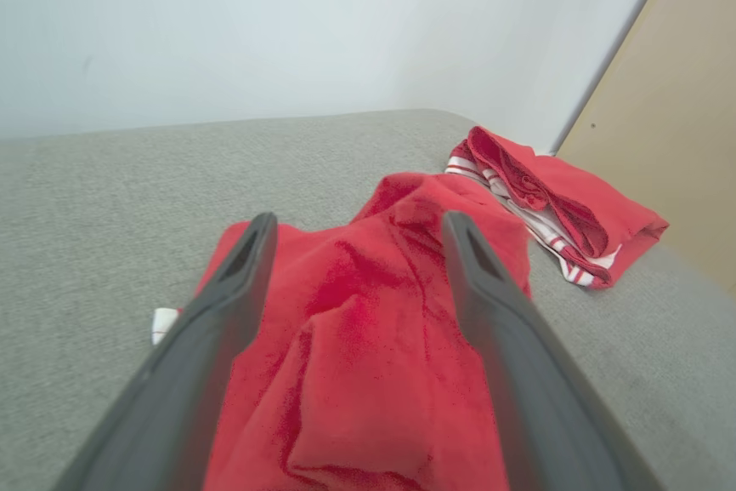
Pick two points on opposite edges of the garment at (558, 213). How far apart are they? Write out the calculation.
True size ≈ 19.7 cm
Opposite edges: (454, 149), (634, 260)
Size in the image = √((634 − 454)² + (260 − 149)²) = 211 px
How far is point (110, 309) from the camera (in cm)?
19.1
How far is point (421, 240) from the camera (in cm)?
14.9
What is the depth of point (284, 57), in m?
0.563
